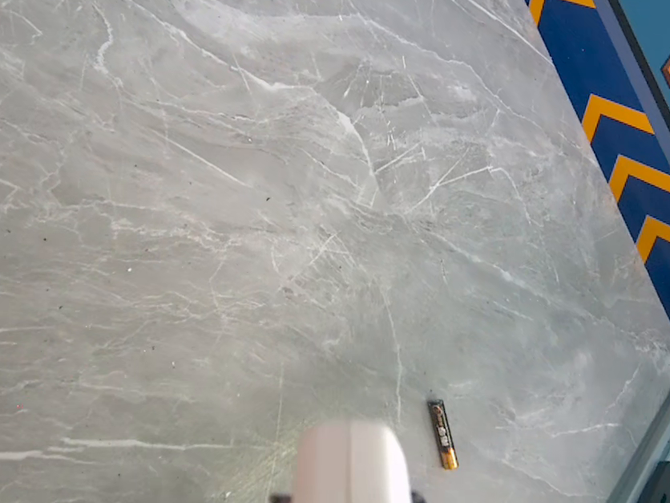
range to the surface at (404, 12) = 49.7 centimeters.
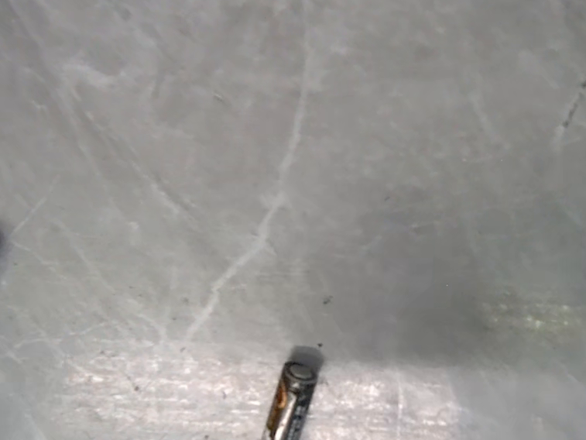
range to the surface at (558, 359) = 13.6 centimeters.
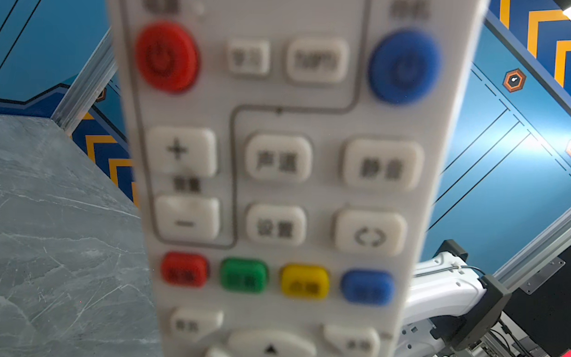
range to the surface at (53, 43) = 63.1 centimeters.
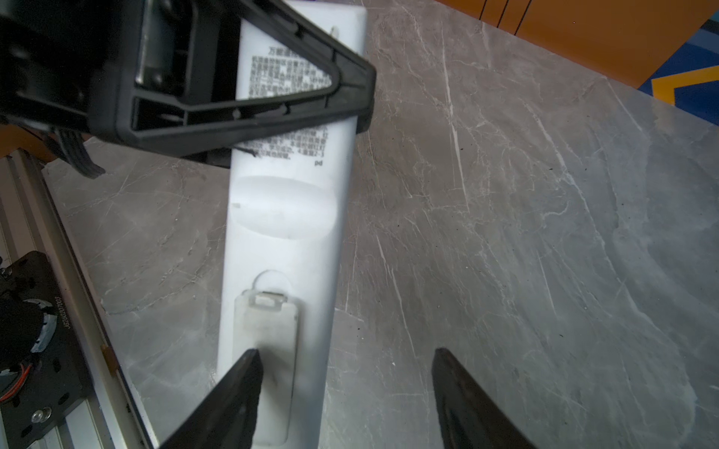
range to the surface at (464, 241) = 28.9 centimeters.
